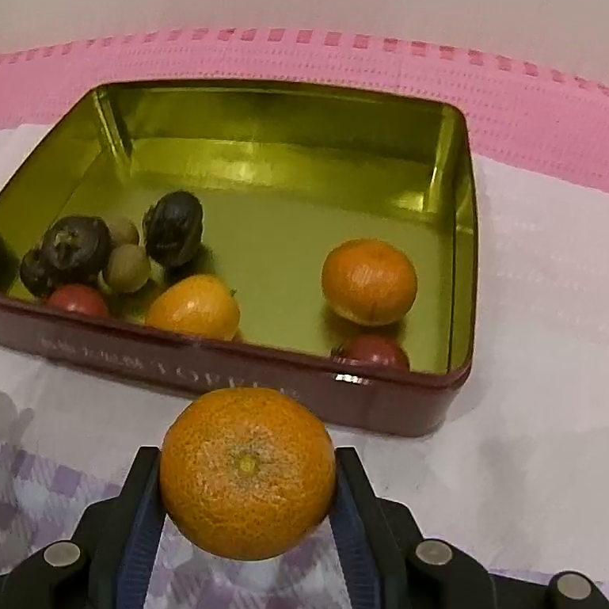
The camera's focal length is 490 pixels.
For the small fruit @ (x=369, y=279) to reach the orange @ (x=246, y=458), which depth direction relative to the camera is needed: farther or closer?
closer
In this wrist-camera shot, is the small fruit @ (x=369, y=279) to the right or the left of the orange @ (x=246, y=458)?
right
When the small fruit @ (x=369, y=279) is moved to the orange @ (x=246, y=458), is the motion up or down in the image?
down
